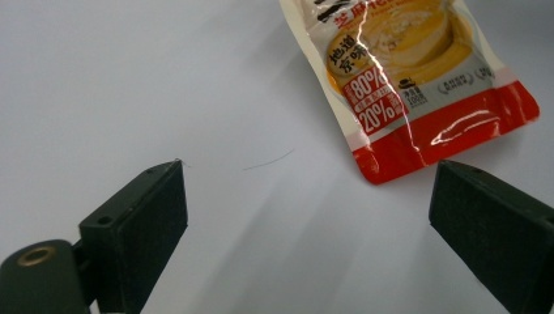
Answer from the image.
Question: What's the 3D distance the spot at (130, 52) to the spot at (464, 21)? (in millimetres)
Answer: About 235 mm

Question: Given the spot at (248, 29) and the spot at (140, 219), return the one closer to the camera.
Answer: The spot at (140, 219)

Question: Is the spot at (130, 52) set back farther from the camera than the spot at (315, 111)? Answer yes or no.
Answer: Yes

